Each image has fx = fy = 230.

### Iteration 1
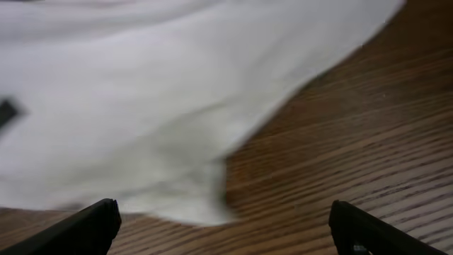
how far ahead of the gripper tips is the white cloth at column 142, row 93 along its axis roughly 10.4 centimeters

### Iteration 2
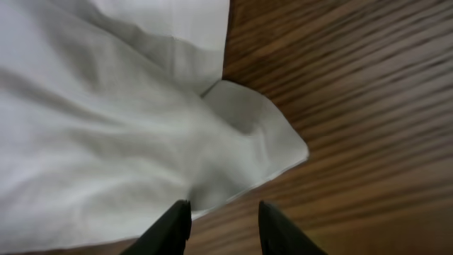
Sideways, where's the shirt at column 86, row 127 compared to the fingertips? left 7.8 centimeters

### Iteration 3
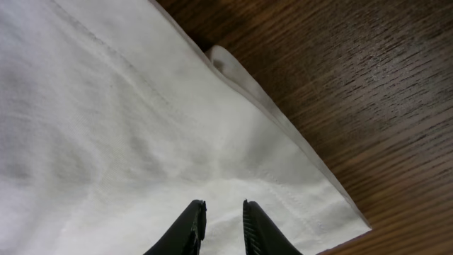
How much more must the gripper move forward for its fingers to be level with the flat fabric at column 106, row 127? roughly 2.2 centimeters

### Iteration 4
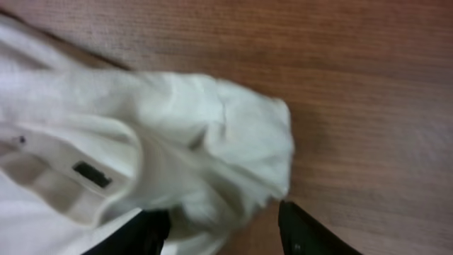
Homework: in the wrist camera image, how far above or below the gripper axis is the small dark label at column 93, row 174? up 1.2 centimeters
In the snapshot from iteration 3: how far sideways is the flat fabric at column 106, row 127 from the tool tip left 5.3 centimeters
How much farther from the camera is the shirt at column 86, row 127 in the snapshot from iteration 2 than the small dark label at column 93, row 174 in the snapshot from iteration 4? 3.0 centimeters
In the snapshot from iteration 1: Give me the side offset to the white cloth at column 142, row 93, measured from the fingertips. left 6.6 centimeters
